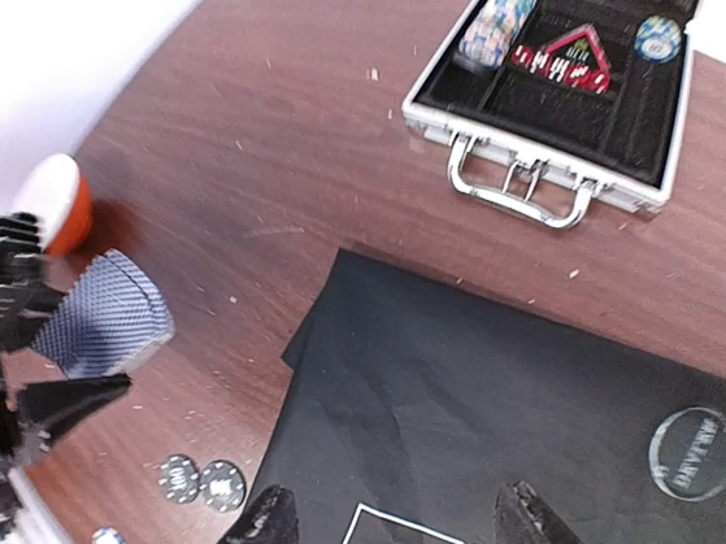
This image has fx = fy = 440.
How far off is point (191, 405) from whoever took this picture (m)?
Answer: ~0.313 m
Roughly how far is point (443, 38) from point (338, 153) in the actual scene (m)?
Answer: ~0.162 m
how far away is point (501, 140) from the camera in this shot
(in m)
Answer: ~0.288 m
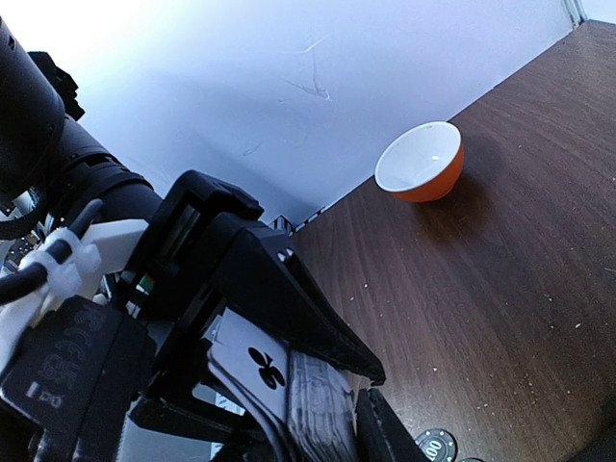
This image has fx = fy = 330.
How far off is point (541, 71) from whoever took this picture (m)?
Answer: ~0.371 m
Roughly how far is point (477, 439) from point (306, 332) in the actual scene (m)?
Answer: ~0.197 m
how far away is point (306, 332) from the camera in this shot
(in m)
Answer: ~0.099 m
